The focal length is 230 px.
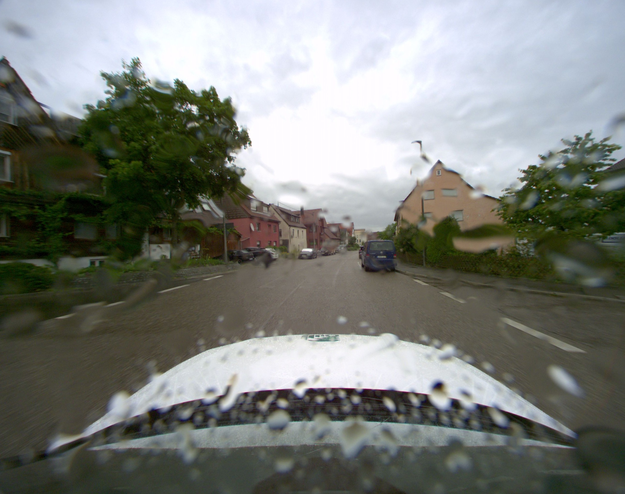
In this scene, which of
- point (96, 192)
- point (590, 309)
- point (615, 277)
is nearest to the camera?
point (590, 309)

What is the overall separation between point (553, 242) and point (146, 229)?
889 inches

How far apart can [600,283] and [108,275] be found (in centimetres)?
1824

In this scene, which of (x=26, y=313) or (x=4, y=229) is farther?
(x=4, y=229)

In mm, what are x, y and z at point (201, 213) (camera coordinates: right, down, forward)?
(-10988, -3015, 22363)

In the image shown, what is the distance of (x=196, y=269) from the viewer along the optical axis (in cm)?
1239

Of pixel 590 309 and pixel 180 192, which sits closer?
pixel 590 309

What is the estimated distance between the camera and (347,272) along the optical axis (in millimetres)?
14416

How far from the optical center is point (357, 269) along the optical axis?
16.2m

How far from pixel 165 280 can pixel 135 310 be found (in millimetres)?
5273

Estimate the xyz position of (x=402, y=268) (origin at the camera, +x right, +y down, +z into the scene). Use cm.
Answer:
(546, 143, 1496)

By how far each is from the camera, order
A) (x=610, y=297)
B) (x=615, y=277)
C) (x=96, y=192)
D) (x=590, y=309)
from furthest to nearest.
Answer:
(x=96, y=192) > (x=615, y=277) > (x=610, y=297) > (x=590, y=309)

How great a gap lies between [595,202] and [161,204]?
70.3 feet

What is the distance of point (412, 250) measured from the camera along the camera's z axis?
19556mm

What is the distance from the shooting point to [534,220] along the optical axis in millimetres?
14604

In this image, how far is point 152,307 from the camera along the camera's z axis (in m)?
6.22

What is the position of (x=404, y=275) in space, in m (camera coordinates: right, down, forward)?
(4.69, 1.58, 12.57)

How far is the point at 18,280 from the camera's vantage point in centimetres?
771

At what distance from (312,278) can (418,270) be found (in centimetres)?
608

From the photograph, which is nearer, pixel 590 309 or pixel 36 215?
pixel 590 309

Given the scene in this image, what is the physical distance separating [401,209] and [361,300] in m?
23.6

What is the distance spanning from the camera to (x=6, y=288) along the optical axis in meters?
7.55

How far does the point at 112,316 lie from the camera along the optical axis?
17.5 feet
